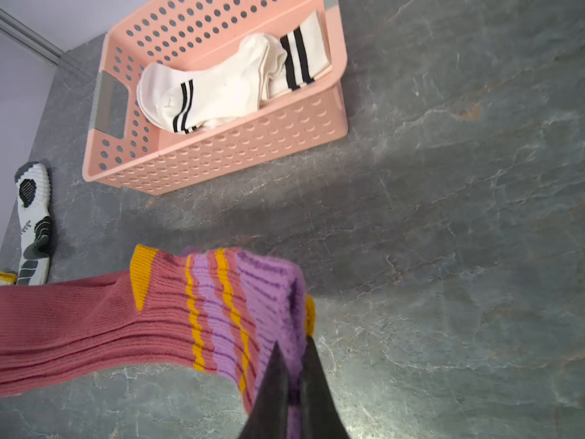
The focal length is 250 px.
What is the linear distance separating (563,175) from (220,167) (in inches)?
11.48

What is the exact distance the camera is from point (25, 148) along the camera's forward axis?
542mm

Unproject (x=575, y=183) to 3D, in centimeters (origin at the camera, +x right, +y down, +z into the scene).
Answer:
(20.1, -2.4, 17.6)

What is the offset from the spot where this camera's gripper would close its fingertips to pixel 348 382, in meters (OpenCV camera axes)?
(0.046, 0.075, 0.107)

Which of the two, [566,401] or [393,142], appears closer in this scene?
[566,401]

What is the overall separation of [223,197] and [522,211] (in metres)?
0.276

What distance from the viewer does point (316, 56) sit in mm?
260

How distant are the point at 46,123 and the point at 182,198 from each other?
474 millimetres

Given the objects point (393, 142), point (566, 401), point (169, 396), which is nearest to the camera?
point (566, 401)

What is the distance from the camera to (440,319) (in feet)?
0.623

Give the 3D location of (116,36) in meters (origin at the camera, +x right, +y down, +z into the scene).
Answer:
(-0.235, -0.228, 0.318)

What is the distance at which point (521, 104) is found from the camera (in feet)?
0.650

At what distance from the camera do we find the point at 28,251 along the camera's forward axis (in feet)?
1.290

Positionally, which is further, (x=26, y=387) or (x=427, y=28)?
(x=427, y=28)

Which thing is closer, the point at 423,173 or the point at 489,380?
the point at 489,380

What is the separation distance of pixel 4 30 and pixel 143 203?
1.893ft

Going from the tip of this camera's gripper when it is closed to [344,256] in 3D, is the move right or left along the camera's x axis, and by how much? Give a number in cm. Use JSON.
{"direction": "right", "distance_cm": 4.8}

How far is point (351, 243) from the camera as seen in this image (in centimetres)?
22.6

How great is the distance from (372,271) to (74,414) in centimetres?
40.4

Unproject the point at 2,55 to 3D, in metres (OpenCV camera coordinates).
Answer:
(-0.629, -0.330, 0.517)

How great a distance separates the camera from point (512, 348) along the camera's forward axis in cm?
17.2

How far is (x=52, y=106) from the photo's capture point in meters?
0.531

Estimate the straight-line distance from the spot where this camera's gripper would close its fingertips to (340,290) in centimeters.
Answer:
13.2

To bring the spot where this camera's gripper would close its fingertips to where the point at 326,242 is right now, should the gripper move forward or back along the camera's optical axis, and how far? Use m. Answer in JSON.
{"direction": "forward", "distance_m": 0.139}

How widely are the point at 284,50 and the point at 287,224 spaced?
18.7 cm

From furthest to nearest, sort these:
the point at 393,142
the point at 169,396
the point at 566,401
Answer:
the point at 169,396 → the point at 393,142 → the point at 566,401

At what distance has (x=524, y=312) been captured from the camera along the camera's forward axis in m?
0.173
